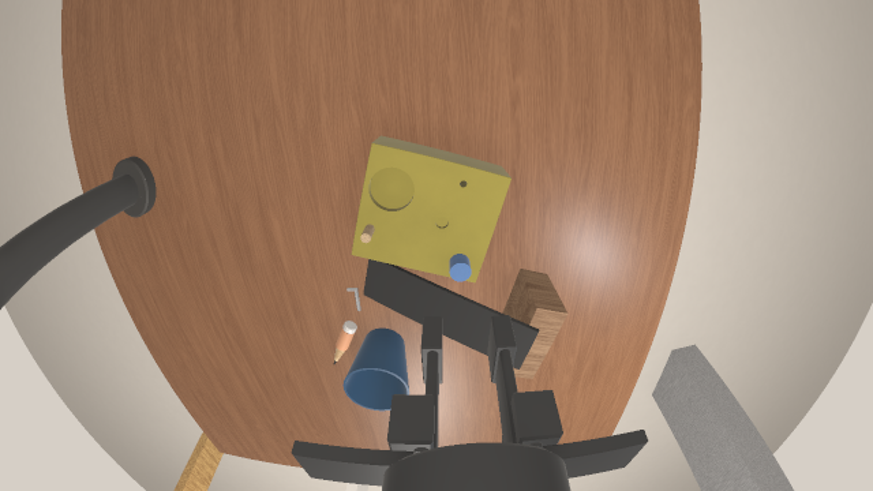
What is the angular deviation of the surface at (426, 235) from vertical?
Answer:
Around 90 deg.
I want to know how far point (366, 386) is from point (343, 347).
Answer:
Around 6.6cm.
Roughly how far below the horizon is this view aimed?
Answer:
Around 65 deg.
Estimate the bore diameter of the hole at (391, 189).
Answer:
Around 4.5cm.
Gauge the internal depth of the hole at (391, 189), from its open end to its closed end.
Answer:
Around 0.8cm.
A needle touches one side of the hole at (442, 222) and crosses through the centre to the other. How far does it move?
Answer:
Around 1.3cm.
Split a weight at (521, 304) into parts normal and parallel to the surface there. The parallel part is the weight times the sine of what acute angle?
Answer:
Around 90 deg.
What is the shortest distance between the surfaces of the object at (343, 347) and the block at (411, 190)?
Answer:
Around 13.2cm.
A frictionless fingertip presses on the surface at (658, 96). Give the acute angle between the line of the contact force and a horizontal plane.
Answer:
Around 90 deg.
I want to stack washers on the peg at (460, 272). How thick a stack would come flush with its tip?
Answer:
Around 2.0cm.
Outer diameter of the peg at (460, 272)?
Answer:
Around 2.2cm.
